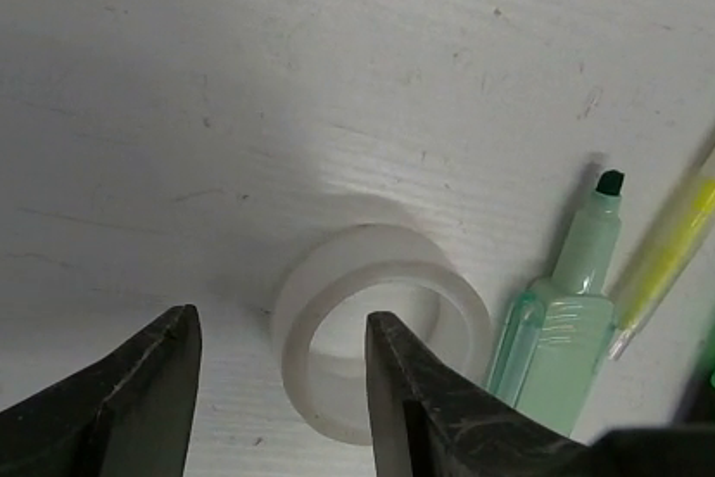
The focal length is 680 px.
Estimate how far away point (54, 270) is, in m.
0.149
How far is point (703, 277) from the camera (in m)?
0.187
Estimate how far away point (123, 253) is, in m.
0.151
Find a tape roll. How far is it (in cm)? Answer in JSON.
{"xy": [365, 258], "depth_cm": 15.3}
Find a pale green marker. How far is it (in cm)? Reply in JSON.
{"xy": [556, 336], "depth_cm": 17.1}
